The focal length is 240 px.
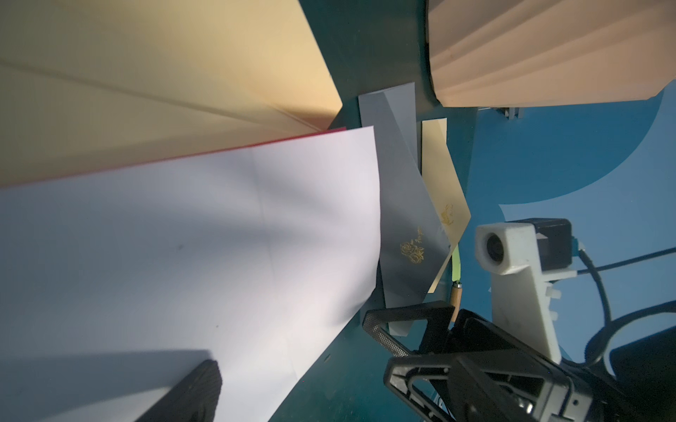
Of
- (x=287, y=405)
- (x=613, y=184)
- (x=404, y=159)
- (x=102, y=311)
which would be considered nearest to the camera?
(x=102, y=311)

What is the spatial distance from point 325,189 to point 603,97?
26.3 cm

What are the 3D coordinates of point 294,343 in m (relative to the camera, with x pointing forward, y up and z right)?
(0.134, -0.063, -0.022)

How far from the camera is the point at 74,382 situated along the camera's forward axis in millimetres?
61

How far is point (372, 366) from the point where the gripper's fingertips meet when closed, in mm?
164

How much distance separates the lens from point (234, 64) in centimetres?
8.7

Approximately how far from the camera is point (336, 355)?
0.17 meters

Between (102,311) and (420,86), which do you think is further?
(420,86)

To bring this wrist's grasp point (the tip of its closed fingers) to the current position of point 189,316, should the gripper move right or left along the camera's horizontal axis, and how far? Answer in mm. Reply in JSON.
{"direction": "left", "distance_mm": 51}

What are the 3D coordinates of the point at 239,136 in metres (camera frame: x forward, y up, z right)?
(0.093, 0.032, -0.037)

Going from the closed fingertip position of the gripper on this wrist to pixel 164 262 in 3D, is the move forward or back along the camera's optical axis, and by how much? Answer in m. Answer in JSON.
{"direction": "back", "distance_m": 0.018}

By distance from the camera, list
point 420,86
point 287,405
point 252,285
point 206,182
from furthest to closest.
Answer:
point 420,86 → point 287,405 → point 252,285 → point 206,182

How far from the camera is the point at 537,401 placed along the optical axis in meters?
0.13

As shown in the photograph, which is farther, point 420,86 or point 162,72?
point 420,86

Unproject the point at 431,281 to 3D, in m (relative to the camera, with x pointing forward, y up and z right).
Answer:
(0.203, -0.046, 0.083)

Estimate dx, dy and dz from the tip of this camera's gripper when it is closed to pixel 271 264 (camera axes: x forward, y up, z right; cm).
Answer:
(1.8, 3.2, -3.0)

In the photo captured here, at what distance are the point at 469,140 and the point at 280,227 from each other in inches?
22.76

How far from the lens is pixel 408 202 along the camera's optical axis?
0.18m

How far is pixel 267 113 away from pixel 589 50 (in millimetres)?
248

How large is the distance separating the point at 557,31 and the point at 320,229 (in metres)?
0.23

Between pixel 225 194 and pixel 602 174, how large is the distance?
0.73 metres

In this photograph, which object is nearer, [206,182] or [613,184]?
[206,182]

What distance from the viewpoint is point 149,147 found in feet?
0.23

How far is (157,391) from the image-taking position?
7.7 centimetres

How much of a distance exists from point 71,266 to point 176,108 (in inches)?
1.96

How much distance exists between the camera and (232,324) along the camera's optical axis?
3.91 inches

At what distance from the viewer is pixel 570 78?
19.9 cm
